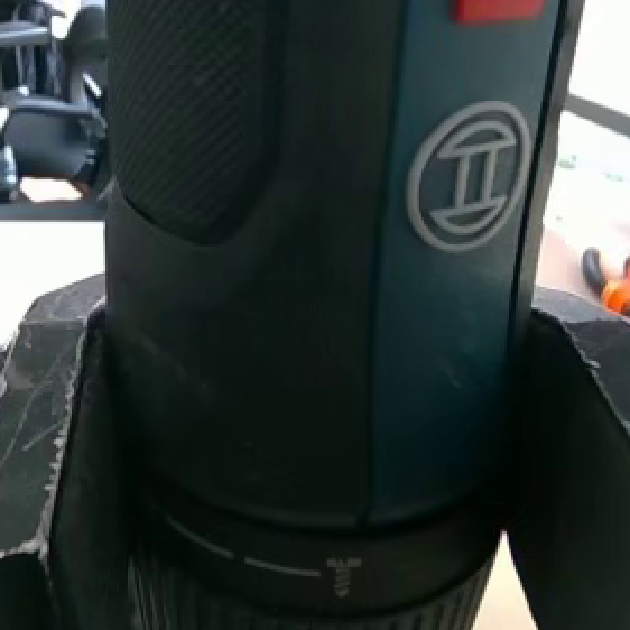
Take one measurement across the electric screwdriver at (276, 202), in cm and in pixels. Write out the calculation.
True span ≈ 3.3 cm
Edges: (110, 202), (543, 202)
Span in the image = 543 − 110 = 433 px
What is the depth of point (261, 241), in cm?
6.2
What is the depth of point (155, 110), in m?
0.06
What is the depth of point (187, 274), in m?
0.07
